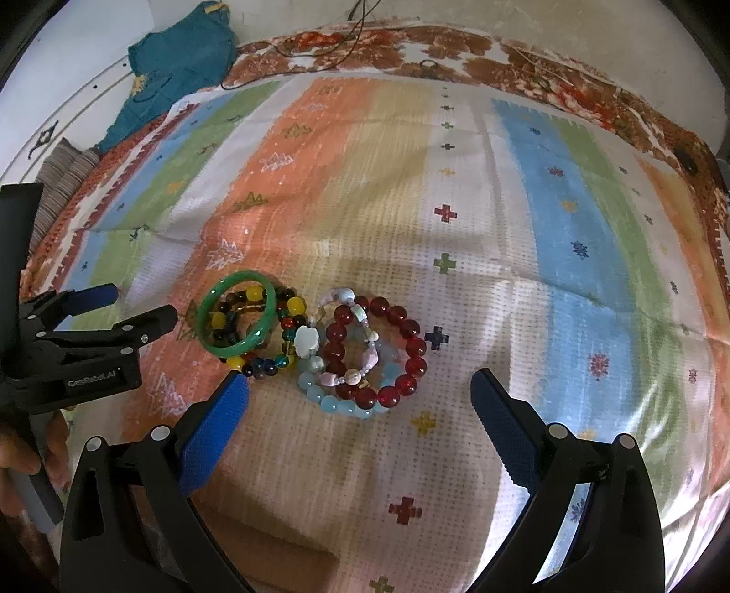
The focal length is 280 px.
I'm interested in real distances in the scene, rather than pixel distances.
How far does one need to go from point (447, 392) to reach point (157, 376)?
0.724 ft

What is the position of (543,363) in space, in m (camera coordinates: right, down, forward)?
(0.125, 0.045, 0.163)

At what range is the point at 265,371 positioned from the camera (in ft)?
0.573

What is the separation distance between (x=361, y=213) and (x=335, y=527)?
0.779 feet

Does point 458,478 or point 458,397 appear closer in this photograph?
point 458,478

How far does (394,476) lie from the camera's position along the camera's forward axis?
0.143 meters

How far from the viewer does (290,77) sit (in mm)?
418

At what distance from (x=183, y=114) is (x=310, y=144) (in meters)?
0.444

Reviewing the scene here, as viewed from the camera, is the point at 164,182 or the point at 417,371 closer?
the point at 417,371

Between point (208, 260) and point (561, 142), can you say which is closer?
point (208, 260)

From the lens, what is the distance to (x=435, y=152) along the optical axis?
0.271 meters

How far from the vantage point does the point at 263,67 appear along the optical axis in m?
0.481

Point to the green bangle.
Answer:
(237, 319)

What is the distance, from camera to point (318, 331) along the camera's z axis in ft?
0.621

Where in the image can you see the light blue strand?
(342,405)

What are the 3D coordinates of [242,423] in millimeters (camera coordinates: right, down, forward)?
(-83, 85, 165)

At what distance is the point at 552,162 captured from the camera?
0.883 feet

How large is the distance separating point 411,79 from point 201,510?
2.109 ft

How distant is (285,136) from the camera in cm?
30.7

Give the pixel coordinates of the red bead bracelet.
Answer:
(393, 347)
